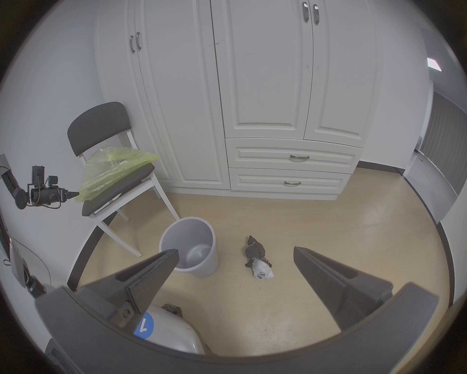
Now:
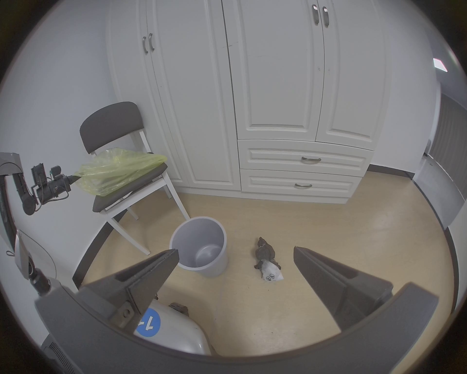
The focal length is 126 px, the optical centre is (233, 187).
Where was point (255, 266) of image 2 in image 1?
[246, 265]
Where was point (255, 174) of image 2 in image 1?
[244, 173]
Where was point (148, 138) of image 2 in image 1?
[136, 139]
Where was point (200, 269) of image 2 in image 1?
[190, 269]
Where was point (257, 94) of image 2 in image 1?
[245, 92]
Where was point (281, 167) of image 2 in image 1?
[270, 166]
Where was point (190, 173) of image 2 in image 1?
[179, 173]
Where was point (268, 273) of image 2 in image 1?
[258, 271]
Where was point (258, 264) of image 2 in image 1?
[249, 262]
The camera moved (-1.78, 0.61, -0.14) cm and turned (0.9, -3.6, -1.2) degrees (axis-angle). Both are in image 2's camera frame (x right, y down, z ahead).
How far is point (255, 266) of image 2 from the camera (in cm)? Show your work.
In image 1: (246, 265)
Lens distortion: too large to triangulate
Estimated depth: about 55.1 cm
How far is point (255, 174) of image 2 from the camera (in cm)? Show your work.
In image 1: (244, 173)
Lens distortion: small
Corrected for the turn = (244, 173) rotated by (-0.9, 3.6, 1.2) degrees = (252, 175)
Shift in x = 252 - 255 = -3 px, too small to triangulate
Estimated depth: about 75.4 cm
